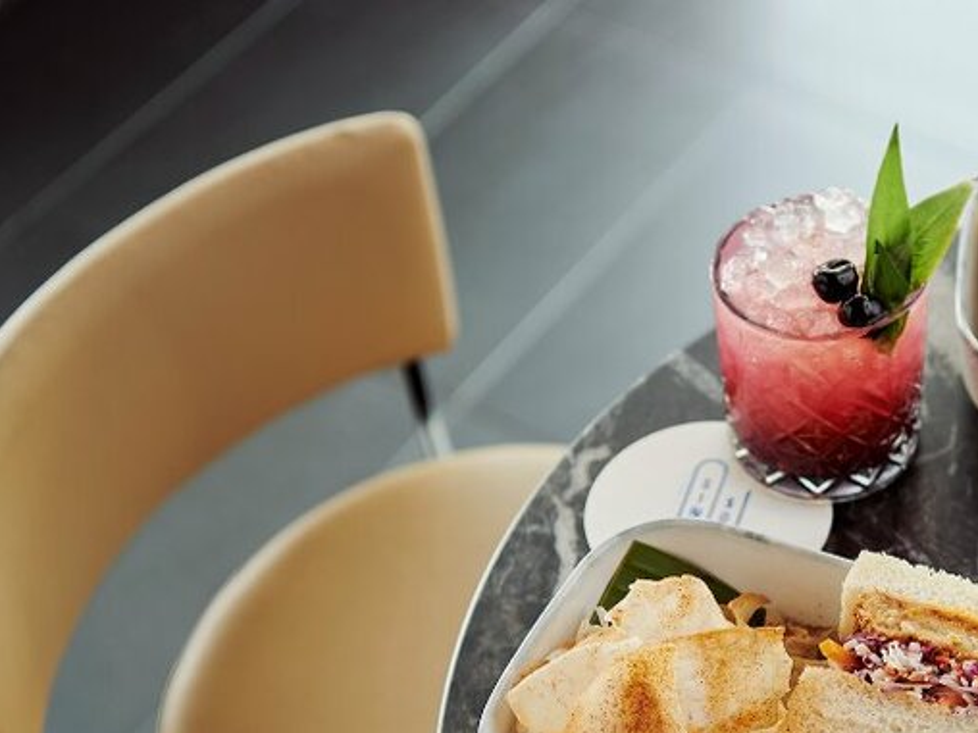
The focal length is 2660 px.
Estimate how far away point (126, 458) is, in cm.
117.7
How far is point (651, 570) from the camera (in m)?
1.000
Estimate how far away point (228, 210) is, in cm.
117.6
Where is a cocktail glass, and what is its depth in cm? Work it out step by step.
Location: (813, 376)
Edge pixels: (740, 222), (871, 491)
Size in pixels = √((871 − 740)² + (491 − 222)²) = 299 px
True size ≈ 11.8 cm
Depth = focal length × true size ÷ size in pixels = 2660 × 11.8 ÷ 299 = 105.0 cm
